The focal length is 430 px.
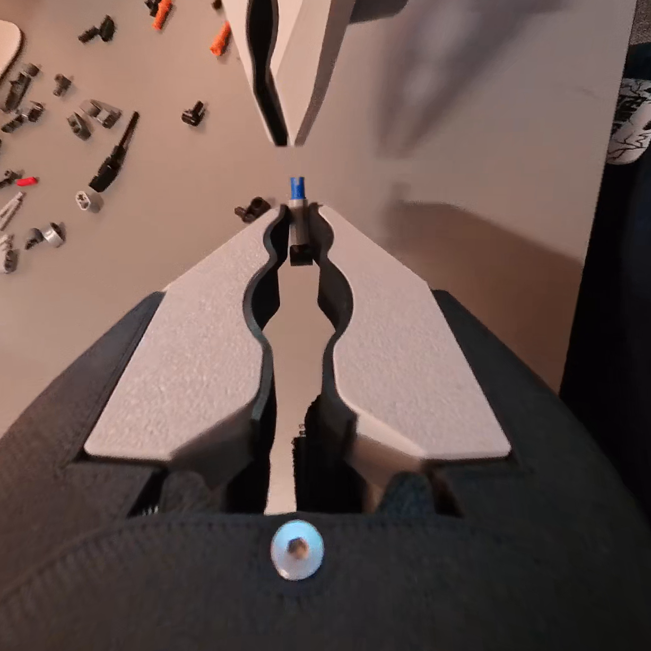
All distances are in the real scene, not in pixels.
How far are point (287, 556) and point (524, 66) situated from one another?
8.76 inches

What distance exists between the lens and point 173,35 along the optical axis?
25.8cm

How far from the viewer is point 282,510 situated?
7.54 inches

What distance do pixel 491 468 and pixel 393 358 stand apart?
23 mm

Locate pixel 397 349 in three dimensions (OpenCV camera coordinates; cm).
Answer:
(1.3, 0.3, 8.3)

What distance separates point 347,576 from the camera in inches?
2.08

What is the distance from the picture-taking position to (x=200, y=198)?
229 millimetres

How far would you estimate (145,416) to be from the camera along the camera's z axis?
0.230ft

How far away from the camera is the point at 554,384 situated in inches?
6.65

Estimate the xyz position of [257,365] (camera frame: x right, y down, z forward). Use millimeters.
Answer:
(-13, 6, 79)

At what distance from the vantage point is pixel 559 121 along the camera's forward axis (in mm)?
181

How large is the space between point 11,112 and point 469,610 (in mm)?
403

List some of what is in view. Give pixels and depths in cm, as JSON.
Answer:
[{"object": "blue pin", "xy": [297, 187], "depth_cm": 14.5}]

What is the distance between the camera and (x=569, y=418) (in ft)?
0.24
